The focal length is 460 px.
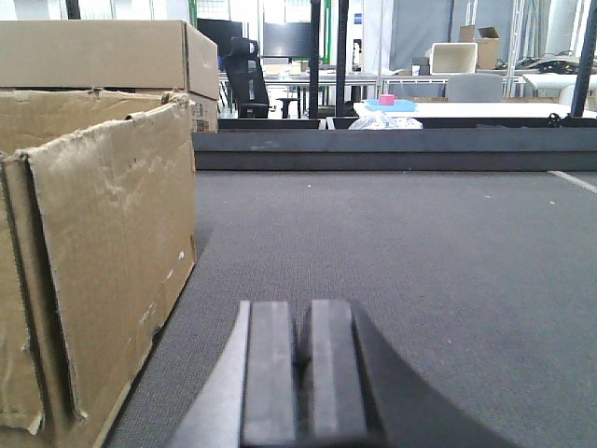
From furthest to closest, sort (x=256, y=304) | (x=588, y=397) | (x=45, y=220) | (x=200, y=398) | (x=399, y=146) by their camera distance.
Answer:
1. (x=399, y=146)
2. (x=588, y=397)
3. (x=45, y=220)
4. (x=256, y=304)
5. (x=200, y=398)

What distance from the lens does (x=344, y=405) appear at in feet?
0.25

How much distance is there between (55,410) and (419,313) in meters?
0.31

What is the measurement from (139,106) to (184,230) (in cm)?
13.7

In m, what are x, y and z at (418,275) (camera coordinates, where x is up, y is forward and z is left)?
(-0.072, 0.498, -0.130)

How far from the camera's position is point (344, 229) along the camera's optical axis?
630 millimetres

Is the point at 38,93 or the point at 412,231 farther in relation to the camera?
the point at 412,231

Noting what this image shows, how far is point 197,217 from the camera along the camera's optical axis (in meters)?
0.69

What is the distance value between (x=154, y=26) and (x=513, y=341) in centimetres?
78.6

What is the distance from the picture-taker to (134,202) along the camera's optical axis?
0.33 m

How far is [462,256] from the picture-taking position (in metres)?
0.55

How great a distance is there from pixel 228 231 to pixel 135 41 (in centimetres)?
50.4

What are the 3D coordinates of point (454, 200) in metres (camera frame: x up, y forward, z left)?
(0.014, 0.748, -0.254)

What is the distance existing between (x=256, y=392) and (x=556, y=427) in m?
0.30

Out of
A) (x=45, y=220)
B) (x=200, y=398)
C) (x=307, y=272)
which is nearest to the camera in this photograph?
(x=200, y=398)

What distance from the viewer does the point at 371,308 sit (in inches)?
17.20

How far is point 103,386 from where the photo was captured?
280 mm

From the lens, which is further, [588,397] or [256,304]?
[588,397]

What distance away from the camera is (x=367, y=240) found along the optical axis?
1.950 feet

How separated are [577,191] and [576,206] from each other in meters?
0.09

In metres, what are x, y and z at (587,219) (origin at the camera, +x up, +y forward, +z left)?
(-0.015, 0.656, -0.410)

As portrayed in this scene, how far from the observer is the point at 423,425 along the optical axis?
0.221 feet

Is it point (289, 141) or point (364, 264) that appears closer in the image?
point (364, 264)
